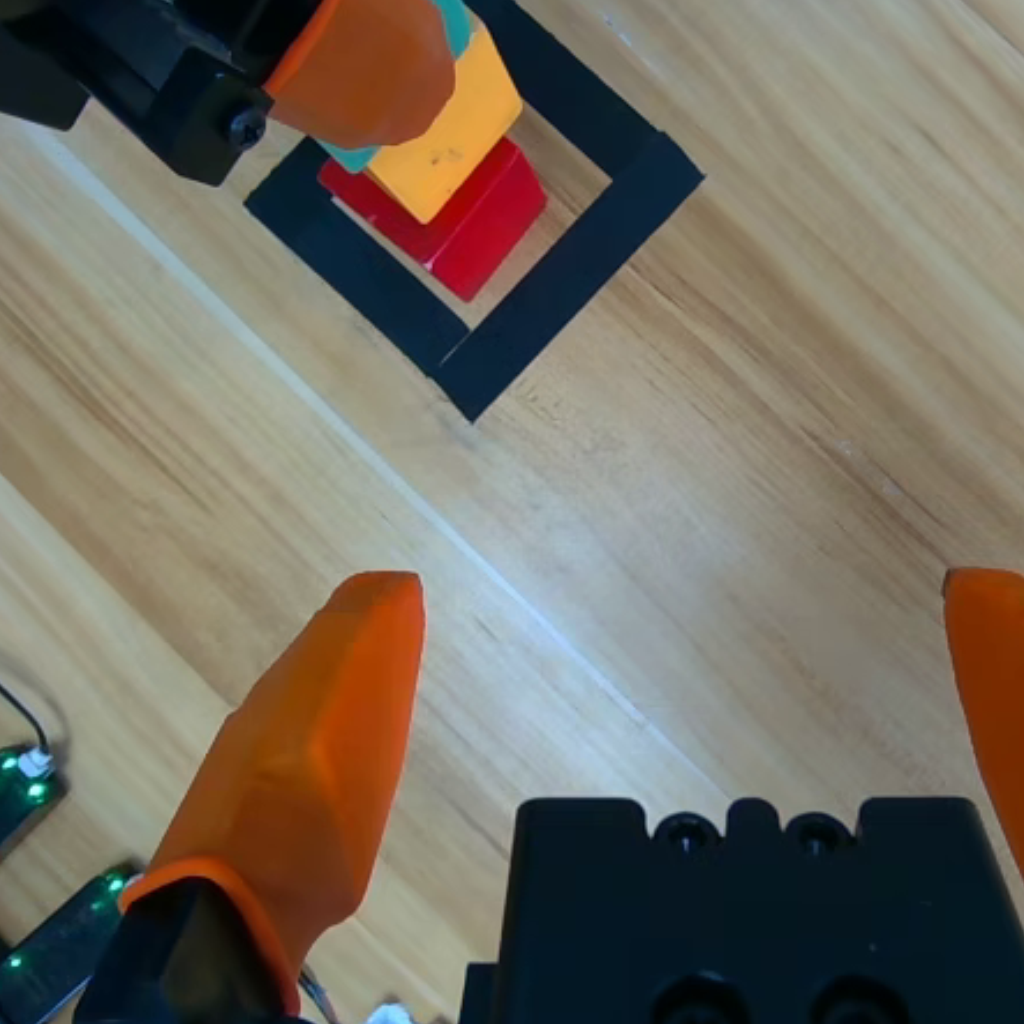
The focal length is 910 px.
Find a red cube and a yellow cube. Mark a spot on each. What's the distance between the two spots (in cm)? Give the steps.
Red cube: pixel (477, 229), depth ≈ 24.8 cm
Yellow cube: pixel (421, 172), depth ≈ 21.6 cm
Offset in the image plane ≈ 0.8 cm
Depth offset = 24.8 - 21.6 = 3.2 cm
Total distance = sqrt(offset in the image plane^2 + depth offset^2) = sqrt(0.8^2 + 3.2^2) = 3.3 cm
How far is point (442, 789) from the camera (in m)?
0.283
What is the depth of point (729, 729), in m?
0.276
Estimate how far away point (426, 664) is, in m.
0.283
